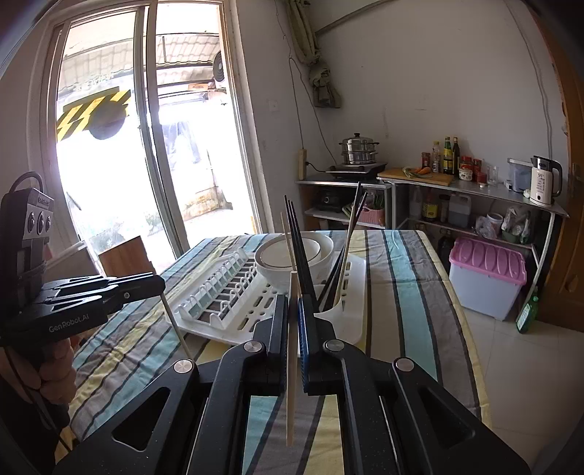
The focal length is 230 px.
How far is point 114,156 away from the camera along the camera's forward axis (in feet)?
2.99

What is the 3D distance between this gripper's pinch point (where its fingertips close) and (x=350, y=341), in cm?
20.2

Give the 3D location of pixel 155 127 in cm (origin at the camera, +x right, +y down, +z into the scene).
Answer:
(-77.6, -67.9, 99.3)

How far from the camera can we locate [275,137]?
1.45 metres

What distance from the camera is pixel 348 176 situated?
4.573ft

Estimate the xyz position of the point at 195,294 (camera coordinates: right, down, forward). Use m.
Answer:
(-0.213, 0.110, 0.465)

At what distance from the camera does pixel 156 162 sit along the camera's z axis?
3.526 feet

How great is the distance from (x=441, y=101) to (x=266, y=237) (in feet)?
4.91

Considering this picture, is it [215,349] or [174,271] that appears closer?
[215,349]

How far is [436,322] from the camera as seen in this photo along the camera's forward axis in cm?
29.4

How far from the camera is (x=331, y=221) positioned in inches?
72.84

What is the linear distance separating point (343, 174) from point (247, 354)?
1494 millimetres

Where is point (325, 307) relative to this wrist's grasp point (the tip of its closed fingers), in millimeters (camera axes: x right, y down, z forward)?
(50, 54, 188)

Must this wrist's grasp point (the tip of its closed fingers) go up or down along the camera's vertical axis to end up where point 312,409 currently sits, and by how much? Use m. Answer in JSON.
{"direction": "down", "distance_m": 0.162}

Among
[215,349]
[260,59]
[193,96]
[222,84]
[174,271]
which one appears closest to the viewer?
[215,349]

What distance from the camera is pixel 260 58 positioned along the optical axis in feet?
3.83

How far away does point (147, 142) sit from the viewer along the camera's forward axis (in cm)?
100.9

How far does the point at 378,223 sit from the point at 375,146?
0.68 metres

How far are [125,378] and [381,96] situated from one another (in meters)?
2.00

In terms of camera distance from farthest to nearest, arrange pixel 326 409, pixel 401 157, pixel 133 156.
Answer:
pixel 401 157, pixel 133 156, pixel 326 409

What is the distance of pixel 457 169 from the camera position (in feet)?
3.71

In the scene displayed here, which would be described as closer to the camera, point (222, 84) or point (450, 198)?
point (450, 198)

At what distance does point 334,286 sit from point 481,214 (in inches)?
58.80

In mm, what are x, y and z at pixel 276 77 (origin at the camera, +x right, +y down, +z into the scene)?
(-103, -1213, 1297)

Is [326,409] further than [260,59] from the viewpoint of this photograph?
No

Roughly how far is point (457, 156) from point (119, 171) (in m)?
2.10

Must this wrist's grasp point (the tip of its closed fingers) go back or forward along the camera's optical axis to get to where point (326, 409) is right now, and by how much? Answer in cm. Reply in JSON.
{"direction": "forward", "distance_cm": 8.6}
